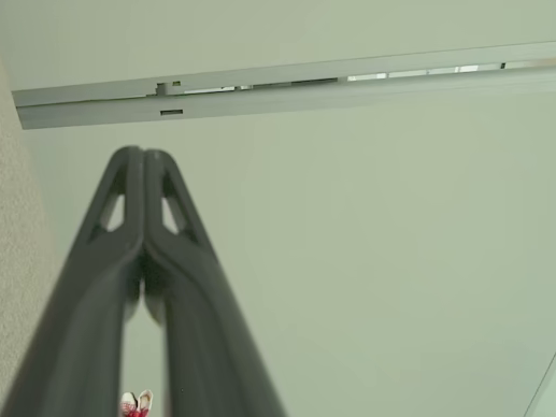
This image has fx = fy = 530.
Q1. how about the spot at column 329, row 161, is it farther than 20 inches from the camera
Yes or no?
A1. Yes

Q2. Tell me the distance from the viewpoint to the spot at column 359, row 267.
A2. 38.2 inches

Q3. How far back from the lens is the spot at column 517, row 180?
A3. 35.8 inches

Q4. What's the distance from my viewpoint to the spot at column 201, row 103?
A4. 28.9 inches

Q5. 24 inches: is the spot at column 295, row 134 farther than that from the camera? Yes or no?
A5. Yes

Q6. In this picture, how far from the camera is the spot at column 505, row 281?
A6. 41.6 inches

